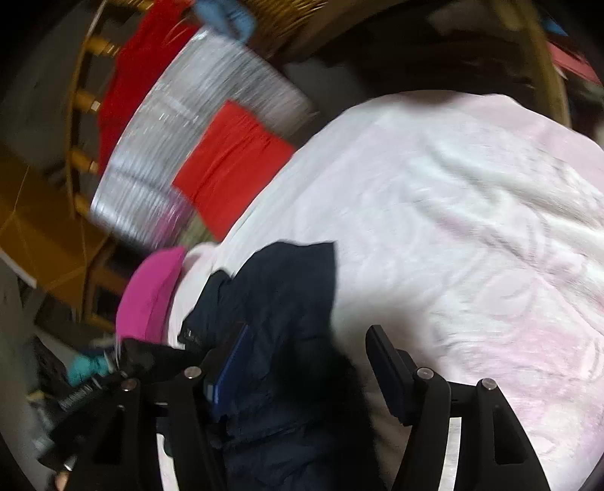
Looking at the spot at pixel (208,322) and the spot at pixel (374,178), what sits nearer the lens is the spot at pixel (374,178).
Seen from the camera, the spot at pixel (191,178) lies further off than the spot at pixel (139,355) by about five hundred eighty-eight millimetres.
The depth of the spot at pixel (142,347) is one hundred eighty-seven millimetres.
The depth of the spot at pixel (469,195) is one hundred seventy-eight millimetres.
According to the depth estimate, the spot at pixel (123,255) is eight hundred eighty-five millimetres from the camera.
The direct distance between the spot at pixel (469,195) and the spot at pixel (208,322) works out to four hundred twenty-three millimetres.
